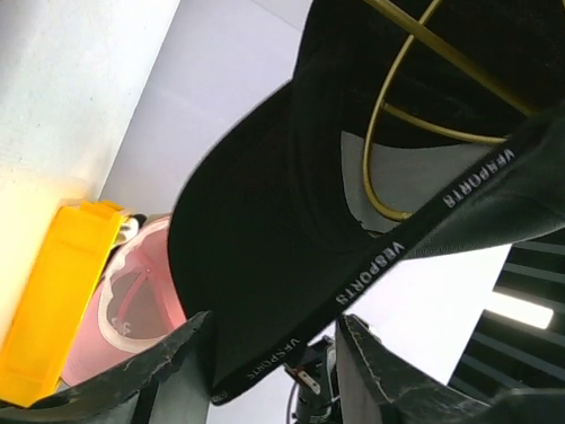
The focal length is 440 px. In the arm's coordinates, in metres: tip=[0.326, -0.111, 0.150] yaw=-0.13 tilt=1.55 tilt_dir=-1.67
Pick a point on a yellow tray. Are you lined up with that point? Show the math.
Yellow tray: pixel (82, 231)
Going straight down, the gripper lands: left of the picture
Error right in the picture ≈ -0.278 m (as if seen from straight overhead; perspective puts the point's pixel right of the landing spot)
Error up in the picture ≈ -0.255 m
Picture right, in the arm's axes = (cos(yaw), sin(yaw)) = (cos(-0.13), sin(-0.13)) = (0.992, -0.130)
Picture up, in the arm's axes = (-sin(yaw), cos(yaw)) = (0.130, 0.992)
Move = error right × picture right + error up × picture up = -0.278 × (0.992, -0.130) + (-0.255) × (0.130, 0.992) = (-0.309, -0.217) m
New position = tip + move = (0.326, -0.111) + (-0.309, -0.217) = (0.017, -0.328) m
Distance to move = √((-0.309)² + (-0.217)²) = 0.378 m
Lined up (within 0.02 m)? 0.378 ≥ 0.02, so no
